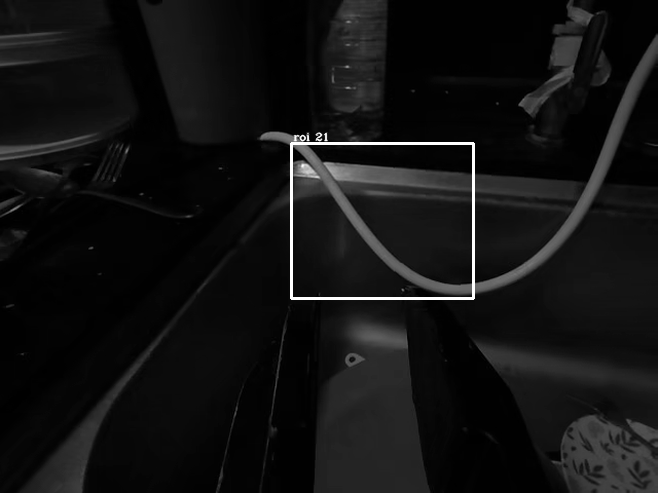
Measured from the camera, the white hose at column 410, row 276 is 40.0 cm away.
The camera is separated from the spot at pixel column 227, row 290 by 31.6 cm.
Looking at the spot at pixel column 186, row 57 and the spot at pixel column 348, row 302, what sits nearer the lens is the spot at pixel column 186, row 57.
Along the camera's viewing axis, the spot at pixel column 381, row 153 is 42.1 cm out.
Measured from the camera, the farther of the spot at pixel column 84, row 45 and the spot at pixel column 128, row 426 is the spot at pixel column 84, row 45.
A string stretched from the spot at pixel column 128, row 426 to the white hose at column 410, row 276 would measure 26.9 cm.
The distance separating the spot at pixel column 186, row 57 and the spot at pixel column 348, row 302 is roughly 29.5 cm.
